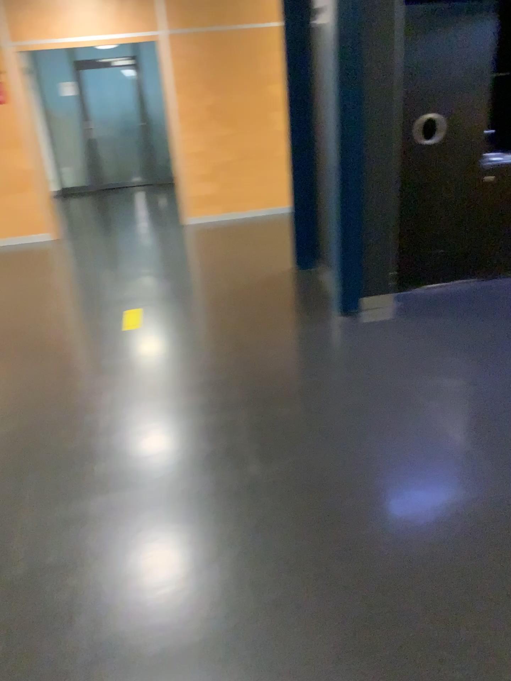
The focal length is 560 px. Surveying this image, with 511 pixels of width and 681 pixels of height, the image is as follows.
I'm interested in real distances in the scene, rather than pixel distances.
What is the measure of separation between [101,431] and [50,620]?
1054 millimetres

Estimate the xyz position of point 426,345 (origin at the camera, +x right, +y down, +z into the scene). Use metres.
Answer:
(0.99, 0.07, 3.25)

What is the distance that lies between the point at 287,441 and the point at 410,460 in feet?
1.74

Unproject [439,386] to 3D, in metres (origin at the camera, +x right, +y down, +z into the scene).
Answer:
(0.93, 0.27, 2.83)

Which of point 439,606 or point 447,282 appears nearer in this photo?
point 439,606

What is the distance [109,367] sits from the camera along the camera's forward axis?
3328mm

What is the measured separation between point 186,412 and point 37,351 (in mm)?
1376

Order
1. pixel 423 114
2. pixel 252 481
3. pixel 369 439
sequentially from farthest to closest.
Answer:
pixel 423 114 > pixel 369 439 > pixel 252 481

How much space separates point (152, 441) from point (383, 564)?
1.19 metres

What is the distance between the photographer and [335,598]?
5.65 ft

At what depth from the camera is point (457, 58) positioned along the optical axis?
3598 millimetres

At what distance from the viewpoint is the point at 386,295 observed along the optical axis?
396cm

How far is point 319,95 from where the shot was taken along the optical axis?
3.36 meters

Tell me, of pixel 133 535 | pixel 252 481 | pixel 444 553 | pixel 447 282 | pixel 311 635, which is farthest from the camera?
pixel 447 282

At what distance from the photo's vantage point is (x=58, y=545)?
6.64ft

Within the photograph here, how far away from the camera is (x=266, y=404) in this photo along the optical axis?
281 cm

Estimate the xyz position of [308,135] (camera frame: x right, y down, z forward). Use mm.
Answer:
(395, -1433, 4070)

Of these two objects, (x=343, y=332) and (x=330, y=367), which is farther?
(x=343, y=332)

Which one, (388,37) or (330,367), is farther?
(388,37)

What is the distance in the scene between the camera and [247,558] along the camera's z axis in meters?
1.90

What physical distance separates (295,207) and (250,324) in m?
1.27

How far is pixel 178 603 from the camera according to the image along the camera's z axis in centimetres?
175

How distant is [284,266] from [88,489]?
2.97 m
